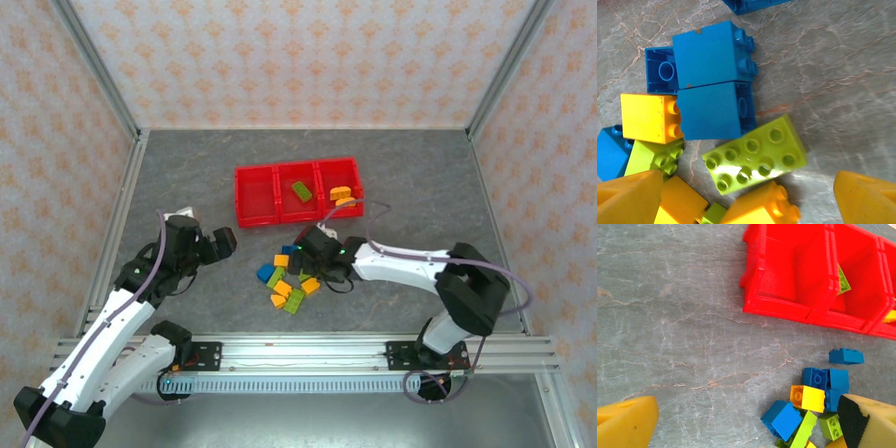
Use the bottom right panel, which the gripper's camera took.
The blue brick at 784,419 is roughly 0.04 m across.
